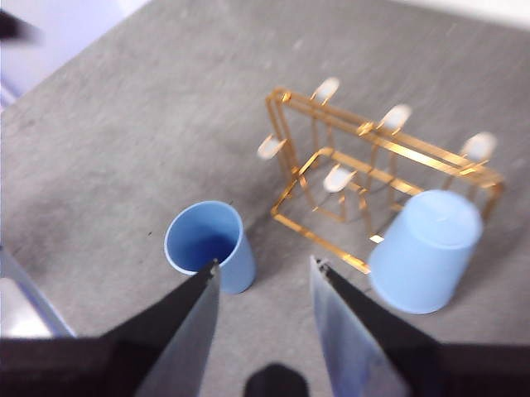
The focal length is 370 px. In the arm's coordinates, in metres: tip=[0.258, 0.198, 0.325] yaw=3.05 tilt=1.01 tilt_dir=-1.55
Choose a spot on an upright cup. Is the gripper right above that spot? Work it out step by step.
Upright cup: at (206, 245)
Going straight down, the gripper lands: below the picture
Offset right in the picture: about -0.118 m
Offset up in the picture: about 0.157 m
Picture right, in the arm's axes = (cos(yaw), sin(yaw)) = (cos(3.05), sin(3.05)) = (-0.996, 0.091)
Picture up, in the arm's axes = (-sin(yaw), cos(yaw)) = (-0.091, -0.996)
Move = offset right * picture right + offset up * picture up = -0.118 * (-0.996, 0.091) + 0.157 * (-0.091, -0.996) = (0.103, -0.167) m
Goal = tip + move = (0.258, 0.198) + (0.103, -0.167) = (0.361, 0.031) m
Distance to move = sqrt(0.103^2 + (-0.167)^2) = 0.196 m
Lined up (within 0.02 m)? 0.196 >= 0.02, so no
